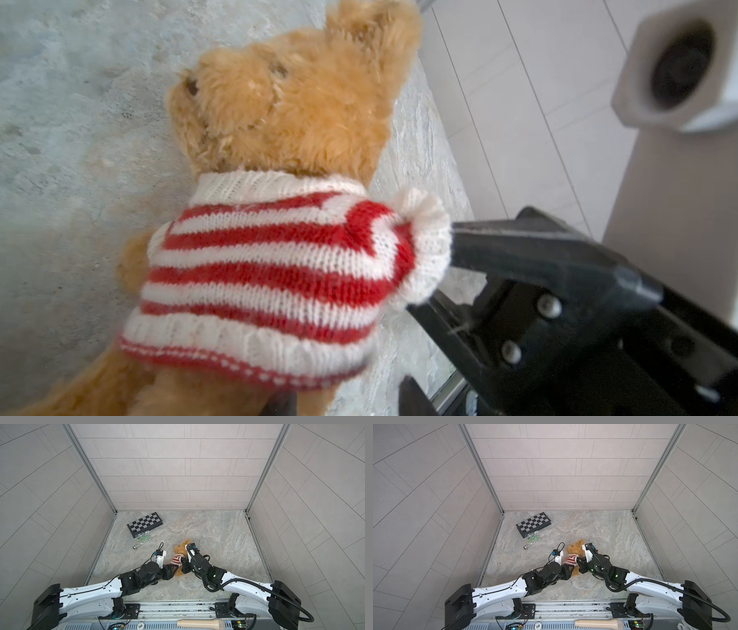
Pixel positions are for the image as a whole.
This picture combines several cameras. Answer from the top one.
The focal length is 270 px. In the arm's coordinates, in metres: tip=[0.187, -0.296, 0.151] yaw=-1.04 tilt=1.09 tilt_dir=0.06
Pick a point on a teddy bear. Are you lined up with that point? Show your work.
Teddy bear: pixel (299, 99)
Spot straight below the gripper: (208, 385)
Offset right in the image: about -0.031 m, ignoring height (the point only appears right of the landing spot because of the viewpoint)
Offset up in the image: about 0.102 m
Image right, in the arm's axes = (cos(yaw), sin(yaw)) = (cos(-1.04), sin(-1.04)) = (0.506, -0.862)
Image up, in the arm's axes = (-sin(yaw), cos(yaw)) = (0.862, 0.506)
Move = offset right * image right + offset up * image up = -0.031 * (0.506, -0.862) + 0.102 * (0.862, 0.506) = (0.072, 0.078) m
Goal = tip + move = (0.187, -0.296) + (0.072, 0.078) = (0.259, -0.218) m
Distance to move = sqrt(0.072^2 + 0.078^2) = 0.106 m
Lined up (within 0.02 m)? 0.106 >= 0.02, so no
